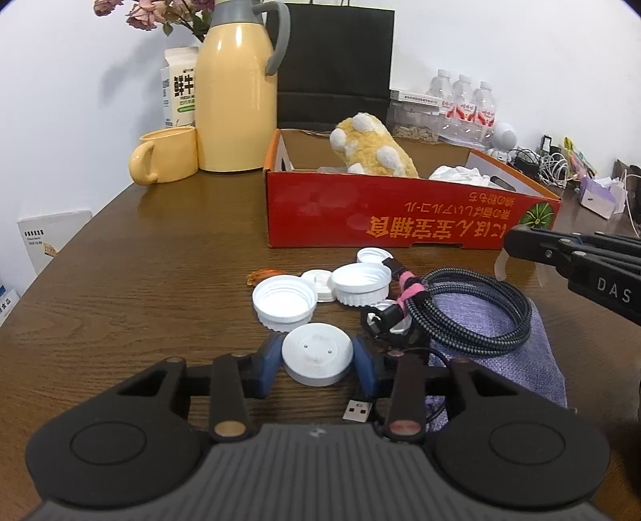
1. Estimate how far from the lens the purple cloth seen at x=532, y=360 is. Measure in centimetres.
It's 14.3 centimetres away.
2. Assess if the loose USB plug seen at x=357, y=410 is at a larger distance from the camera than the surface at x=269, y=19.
no
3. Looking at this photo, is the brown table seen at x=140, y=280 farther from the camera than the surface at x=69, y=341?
yes
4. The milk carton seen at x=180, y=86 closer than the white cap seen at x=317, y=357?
no
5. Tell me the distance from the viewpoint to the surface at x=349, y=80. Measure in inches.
19.9 inches from the camera.
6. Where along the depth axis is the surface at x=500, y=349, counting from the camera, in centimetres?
I'd estimate 13.8 centimetres.
